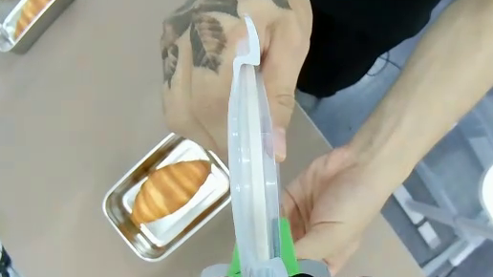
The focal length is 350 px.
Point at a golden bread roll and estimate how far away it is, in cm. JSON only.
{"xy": [170, 187], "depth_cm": 48.9}
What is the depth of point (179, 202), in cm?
49.7
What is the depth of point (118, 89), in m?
0.525
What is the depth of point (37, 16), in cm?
45.4
